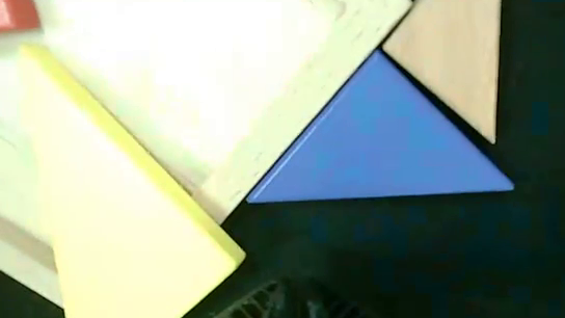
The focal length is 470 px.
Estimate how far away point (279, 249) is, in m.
0.135
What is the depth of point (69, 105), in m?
0.112
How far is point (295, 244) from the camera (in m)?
0.135
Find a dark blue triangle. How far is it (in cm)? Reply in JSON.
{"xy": [384, 141], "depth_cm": 11.2}
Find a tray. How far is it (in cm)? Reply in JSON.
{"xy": [313, 101], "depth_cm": 11.1}
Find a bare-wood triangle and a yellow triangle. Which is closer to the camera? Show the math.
Bare-wood triangle: at (452, 48), depth ≈ 10.3 cm
Yellow triangle: at (115, 246), depth ≈ 12.8 cm
Depths: 10.3 < 12.8
Answer: bare-wood triangle
